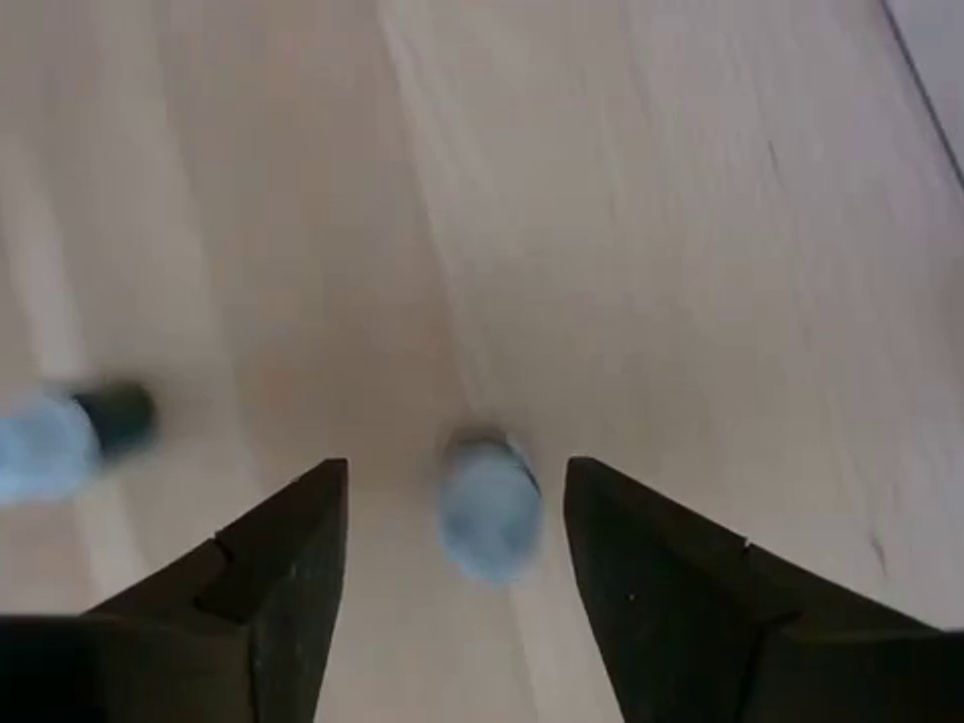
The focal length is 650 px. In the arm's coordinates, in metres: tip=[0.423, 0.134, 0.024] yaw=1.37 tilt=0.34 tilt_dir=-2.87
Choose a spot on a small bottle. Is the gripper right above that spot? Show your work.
Small bottle: pixel (31, 454)
Spot straight below the gripper: (469, 458)
Error right in the picture: about -0.083 m
Error up in the picture: about 0.001 m
Picture right, in the arm's axes = (cos(yaw), sin(yaw)) = (cos(1.37), sin(1.37)) = (0.199, 0.980)
Picture up, in the arm's axes = (-sin(yaw), cos(yaw)) = (-0.980, 0.199)
Move = error right * picture right + error up * picture up = -0.083 * (0.199, 0.980) + 0.001 * (-0.980, 0.199) = (-0.017, -0.081) m
New position = tip + move = (0.423, 0.134) + (-0.017, -0.081) = (0.406, 0.053) m
Length of the move = sqrt((-0.017)^2 + (-0.081)^2) = 0.083 m
Lined up (within 0.02 m)? 0.083 >= 0.02, so no
